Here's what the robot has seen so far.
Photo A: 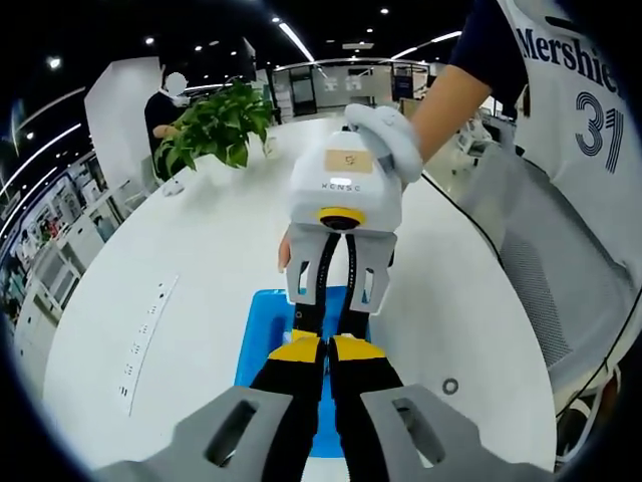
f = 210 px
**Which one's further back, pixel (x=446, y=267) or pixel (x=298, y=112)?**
pixel (x=298, y=112)

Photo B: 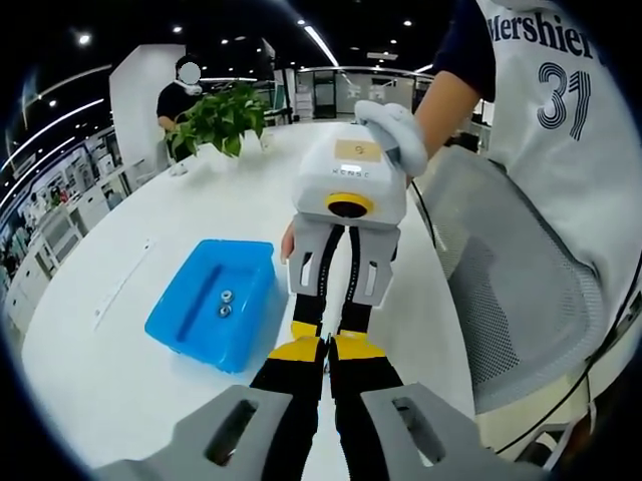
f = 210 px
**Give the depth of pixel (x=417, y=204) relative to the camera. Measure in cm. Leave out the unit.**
44.5

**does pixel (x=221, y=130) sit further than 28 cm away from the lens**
Yes.

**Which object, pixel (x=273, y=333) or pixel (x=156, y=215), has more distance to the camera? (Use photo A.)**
pixel (x=156, y=215)

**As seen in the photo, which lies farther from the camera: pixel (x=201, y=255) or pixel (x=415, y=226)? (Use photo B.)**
pixel (x=415, y=226)

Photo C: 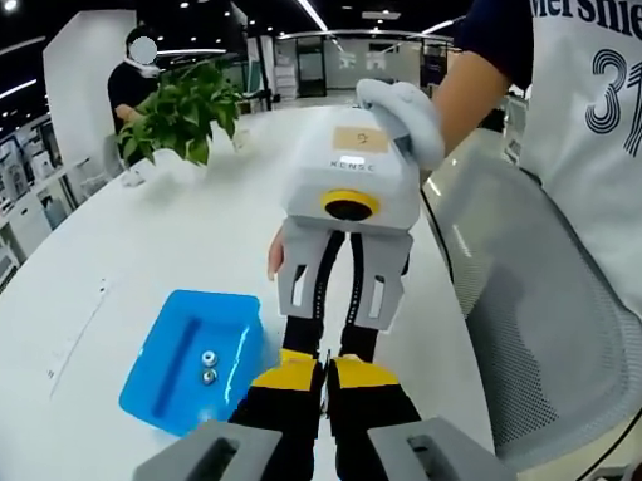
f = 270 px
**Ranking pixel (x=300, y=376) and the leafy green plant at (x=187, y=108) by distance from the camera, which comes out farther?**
leafy green plant at (x=187, y=108)

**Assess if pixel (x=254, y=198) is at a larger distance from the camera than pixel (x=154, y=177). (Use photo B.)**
No.

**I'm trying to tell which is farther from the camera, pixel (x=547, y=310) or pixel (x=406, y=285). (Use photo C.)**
pixel (x=406, y=285)

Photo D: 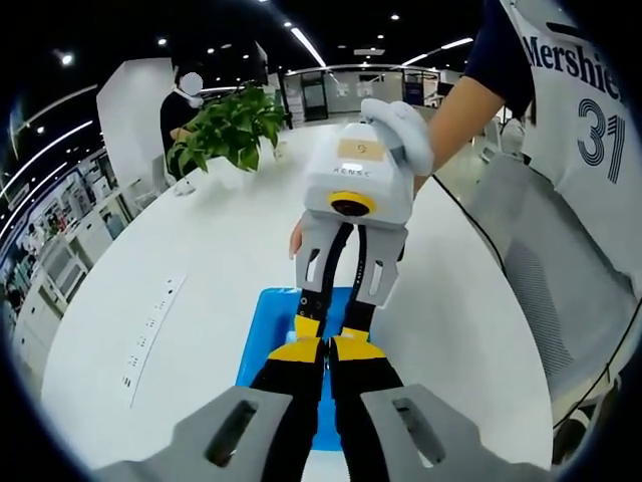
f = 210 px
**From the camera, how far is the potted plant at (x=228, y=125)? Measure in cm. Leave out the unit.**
46.9

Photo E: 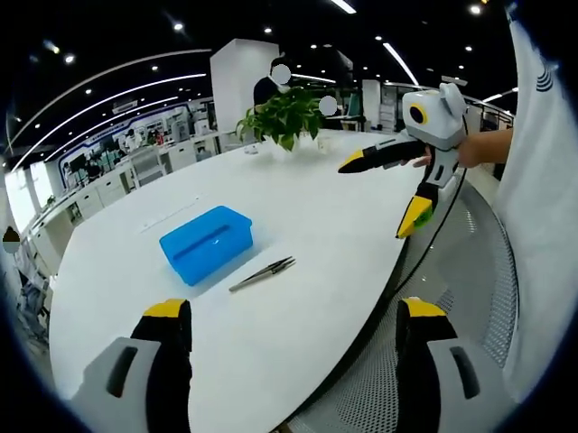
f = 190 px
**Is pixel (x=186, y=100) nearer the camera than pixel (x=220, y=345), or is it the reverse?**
pixel (x=220, y=345)

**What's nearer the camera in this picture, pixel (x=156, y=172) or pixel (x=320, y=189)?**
pixel (x=320, y=189)

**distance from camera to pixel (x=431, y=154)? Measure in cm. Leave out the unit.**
18.8

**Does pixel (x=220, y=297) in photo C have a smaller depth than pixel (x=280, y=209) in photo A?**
Yes.

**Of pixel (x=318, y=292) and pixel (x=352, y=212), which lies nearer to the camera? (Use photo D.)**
pixel (x=352, y=212)

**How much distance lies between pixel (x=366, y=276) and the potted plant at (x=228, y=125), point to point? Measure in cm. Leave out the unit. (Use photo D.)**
54.9

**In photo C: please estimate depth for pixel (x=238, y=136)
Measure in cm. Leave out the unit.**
80.4

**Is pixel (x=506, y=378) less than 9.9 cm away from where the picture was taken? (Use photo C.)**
No.

